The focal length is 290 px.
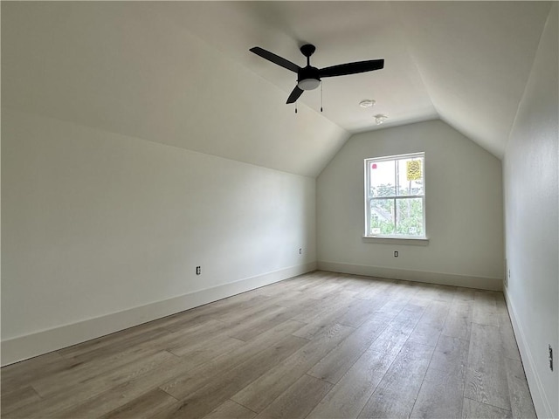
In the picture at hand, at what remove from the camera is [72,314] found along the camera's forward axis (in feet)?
9.12

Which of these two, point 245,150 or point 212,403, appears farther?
point 245,150

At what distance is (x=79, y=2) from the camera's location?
6.75 feet

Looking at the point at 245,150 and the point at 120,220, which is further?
the point at 245,150

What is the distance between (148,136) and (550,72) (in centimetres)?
344

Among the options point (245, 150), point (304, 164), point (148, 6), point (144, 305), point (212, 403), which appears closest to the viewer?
point (212, 403)

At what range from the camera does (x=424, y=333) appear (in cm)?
298

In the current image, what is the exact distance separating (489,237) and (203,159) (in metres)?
4.59

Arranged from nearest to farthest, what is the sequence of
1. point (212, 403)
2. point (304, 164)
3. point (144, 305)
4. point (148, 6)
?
1. point (212, 403)
2. point (148, 6)
3. point (144, 305)
4. point (304, 164)

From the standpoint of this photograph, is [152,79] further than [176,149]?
No

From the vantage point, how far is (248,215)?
188 inches

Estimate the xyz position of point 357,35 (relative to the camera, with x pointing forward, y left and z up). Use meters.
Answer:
(2.60, -0.70, 1.56)

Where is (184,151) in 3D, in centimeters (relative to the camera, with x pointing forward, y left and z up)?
(382, 125, 76)

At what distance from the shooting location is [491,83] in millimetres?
2289

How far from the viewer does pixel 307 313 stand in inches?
141

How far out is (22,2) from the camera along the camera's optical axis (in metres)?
1.94

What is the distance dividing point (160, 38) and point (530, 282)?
11.4 ft

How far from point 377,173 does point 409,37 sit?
3557 mm

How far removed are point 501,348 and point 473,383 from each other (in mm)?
801

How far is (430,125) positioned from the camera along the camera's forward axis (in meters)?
5.15

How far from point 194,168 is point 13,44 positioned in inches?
82.4

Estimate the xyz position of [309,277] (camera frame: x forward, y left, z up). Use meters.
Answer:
(5.67, -0.59, -1.32)

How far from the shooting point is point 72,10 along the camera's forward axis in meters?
2.09
